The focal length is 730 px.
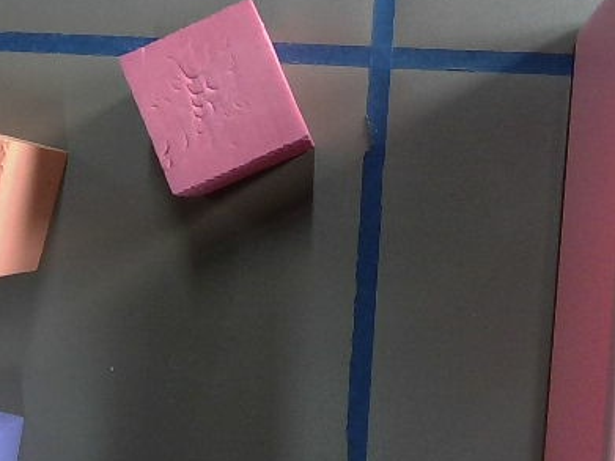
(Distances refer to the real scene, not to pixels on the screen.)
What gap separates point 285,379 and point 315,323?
30 millimetres

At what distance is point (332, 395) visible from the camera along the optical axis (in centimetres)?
34.9

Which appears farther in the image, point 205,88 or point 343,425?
point 343,425

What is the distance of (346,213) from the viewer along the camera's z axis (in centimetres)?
34.5

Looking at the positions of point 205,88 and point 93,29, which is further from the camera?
point 93,29

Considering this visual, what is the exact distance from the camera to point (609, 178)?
0.874 ft

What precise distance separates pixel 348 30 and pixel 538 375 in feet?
0.596

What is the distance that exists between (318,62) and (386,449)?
18.4cm

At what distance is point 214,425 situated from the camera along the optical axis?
13.86 inches

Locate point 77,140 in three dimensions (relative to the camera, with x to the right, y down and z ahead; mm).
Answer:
(-113, -44, 351)

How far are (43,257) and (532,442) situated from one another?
0.808 ft

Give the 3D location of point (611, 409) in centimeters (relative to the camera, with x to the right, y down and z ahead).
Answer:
(9.8, 5.8, 24.7)

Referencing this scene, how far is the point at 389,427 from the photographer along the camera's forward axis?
34.7 cm

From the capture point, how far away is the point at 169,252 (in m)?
0.351

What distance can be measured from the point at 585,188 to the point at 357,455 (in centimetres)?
15.8

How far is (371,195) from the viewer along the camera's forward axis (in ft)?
1.129

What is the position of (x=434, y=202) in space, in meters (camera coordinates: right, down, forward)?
(0.059, -0.013, 0.343)

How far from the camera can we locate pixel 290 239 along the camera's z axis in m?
0.347

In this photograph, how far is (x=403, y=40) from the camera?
0.341 m

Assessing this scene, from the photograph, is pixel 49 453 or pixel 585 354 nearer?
pixel 585 354

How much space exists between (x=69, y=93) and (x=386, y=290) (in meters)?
0.181
